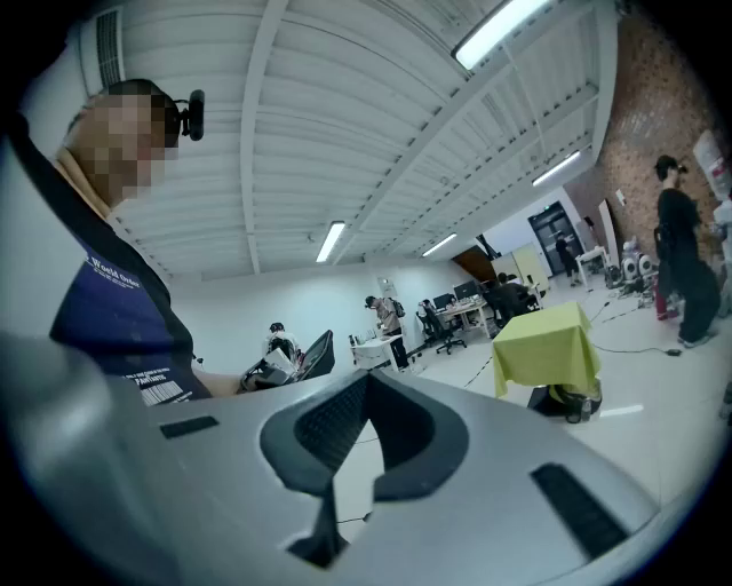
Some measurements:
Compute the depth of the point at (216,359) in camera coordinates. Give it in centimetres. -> 242.9 centimetres
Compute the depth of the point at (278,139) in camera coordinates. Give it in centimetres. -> 121.5 centimetres
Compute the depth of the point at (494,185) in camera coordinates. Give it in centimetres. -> 286.4 centimetres
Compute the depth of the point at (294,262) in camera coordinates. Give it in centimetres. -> 363.6 centimetres
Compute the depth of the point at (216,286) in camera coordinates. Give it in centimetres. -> 282.5 centimetres
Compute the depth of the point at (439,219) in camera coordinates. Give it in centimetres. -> 387.0 centimetres
